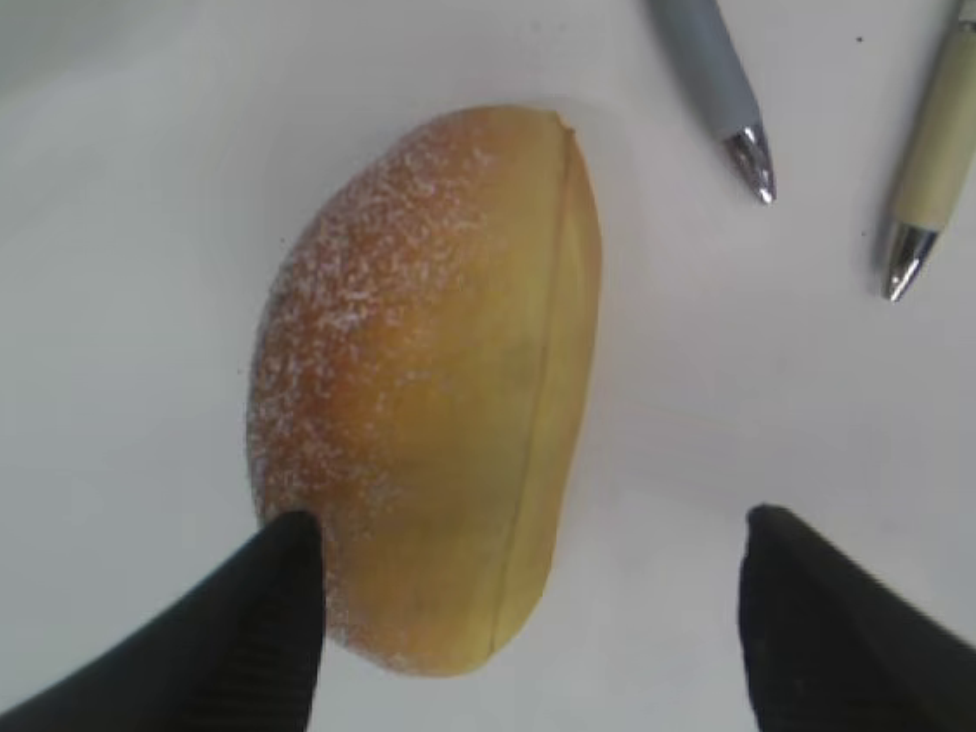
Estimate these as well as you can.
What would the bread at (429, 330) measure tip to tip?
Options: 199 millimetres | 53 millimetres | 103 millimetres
103 millimetres
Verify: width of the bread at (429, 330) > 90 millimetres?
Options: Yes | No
No
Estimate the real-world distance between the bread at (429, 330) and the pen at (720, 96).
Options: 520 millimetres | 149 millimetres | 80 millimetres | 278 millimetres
80 millimetres
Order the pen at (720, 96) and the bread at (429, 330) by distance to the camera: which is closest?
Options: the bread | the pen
the bread
